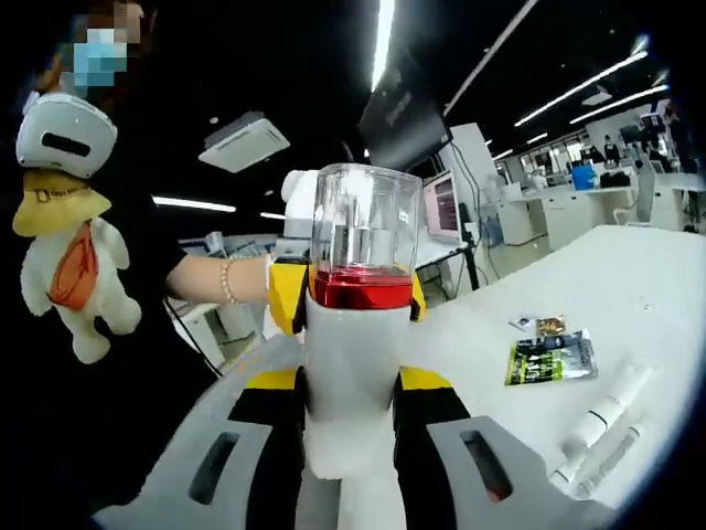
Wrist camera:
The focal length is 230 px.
From the camera, the surface at (525,140) is more distant than the surface at (366,315) by 3656 millimetres.
Looking through the camera, the surface at (498,295) is about 549 millimetres away.
The estimated depth of the surface at (377,84) from the camera is 670 millimetres.
